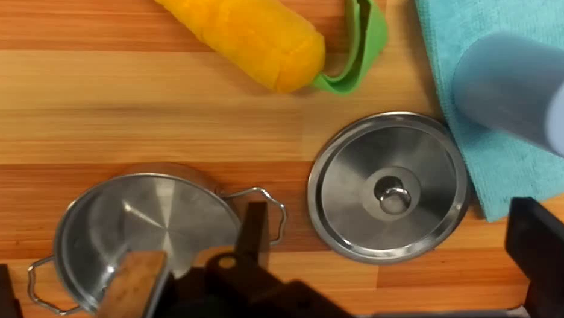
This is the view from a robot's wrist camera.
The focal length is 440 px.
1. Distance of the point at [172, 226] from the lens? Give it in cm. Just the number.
26
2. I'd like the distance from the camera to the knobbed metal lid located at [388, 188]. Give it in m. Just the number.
0.25
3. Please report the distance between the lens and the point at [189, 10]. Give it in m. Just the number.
0.20
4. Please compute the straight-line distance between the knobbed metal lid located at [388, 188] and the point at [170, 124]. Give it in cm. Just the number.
13
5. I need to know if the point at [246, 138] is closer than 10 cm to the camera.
Nope.
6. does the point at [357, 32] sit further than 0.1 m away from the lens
Yep.
